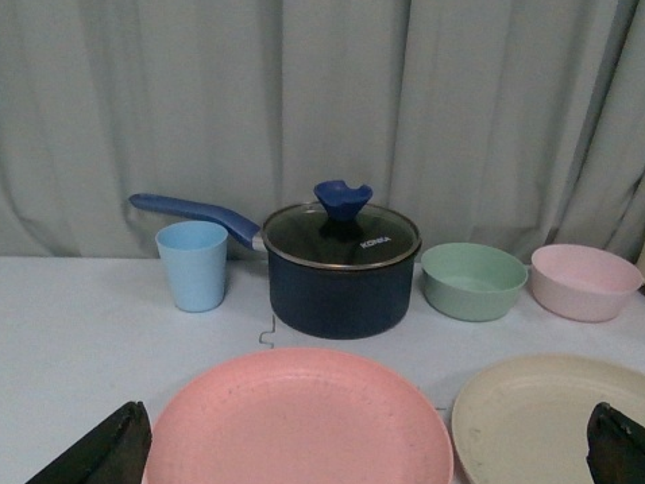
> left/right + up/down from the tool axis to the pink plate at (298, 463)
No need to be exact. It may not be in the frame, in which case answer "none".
2 cm left and 26 cm down
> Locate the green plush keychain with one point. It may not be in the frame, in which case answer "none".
none
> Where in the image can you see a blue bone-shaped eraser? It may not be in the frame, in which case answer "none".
none
